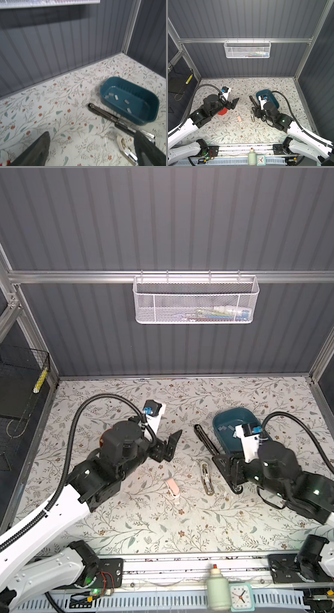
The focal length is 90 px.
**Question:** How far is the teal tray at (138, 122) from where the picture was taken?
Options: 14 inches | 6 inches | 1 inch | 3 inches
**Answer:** 14 inches

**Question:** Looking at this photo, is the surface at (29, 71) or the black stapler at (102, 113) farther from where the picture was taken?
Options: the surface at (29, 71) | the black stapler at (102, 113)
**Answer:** the surface at (29, 71)

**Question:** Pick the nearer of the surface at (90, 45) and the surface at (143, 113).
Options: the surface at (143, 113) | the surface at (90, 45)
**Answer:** the surface at (143, 113)

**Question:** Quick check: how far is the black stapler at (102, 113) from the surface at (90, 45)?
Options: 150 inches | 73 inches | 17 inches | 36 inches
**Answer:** 17 inches

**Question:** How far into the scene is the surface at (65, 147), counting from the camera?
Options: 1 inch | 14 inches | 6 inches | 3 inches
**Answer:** 14 inches

